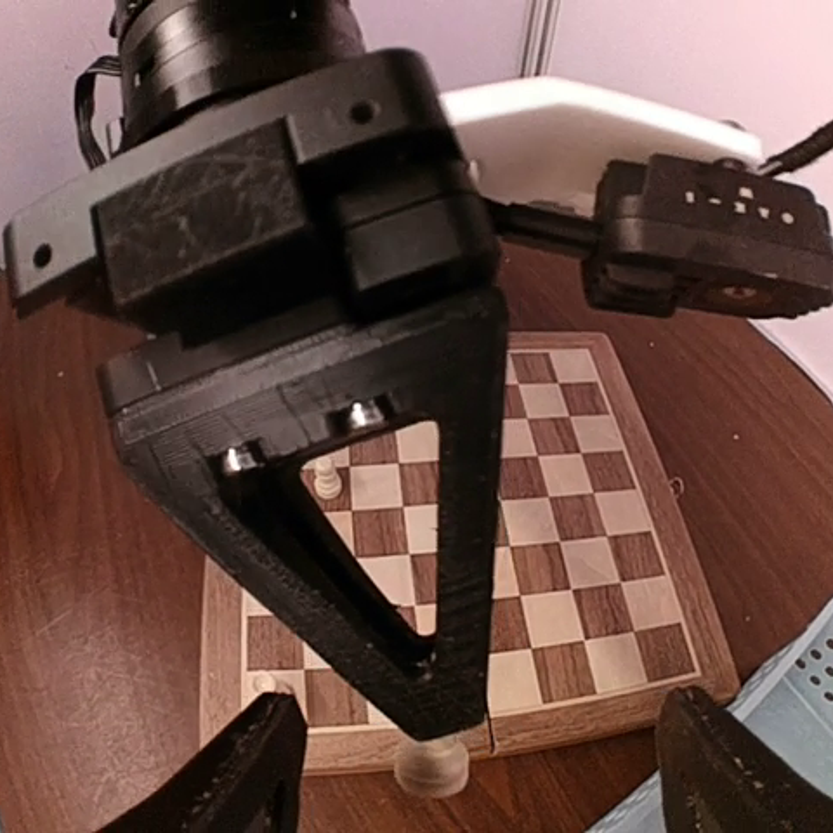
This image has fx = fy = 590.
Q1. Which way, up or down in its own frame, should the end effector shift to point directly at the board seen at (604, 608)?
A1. down

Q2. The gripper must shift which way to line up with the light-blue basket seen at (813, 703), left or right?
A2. right

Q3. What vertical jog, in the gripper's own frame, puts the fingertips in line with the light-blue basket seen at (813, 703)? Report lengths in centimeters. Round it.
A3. 20 cm down

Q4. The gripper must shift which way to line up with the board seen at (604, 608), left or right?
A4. right

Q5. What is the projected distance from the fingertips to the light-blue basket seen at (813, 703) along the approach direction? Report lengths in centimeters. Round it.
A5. 13 cm

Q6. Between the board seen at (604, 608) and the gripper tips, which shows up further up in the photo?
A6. the board seen at (604, 608)

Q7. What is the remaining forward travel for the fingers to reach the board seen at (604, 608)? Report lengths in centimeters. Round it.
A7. 18 cm

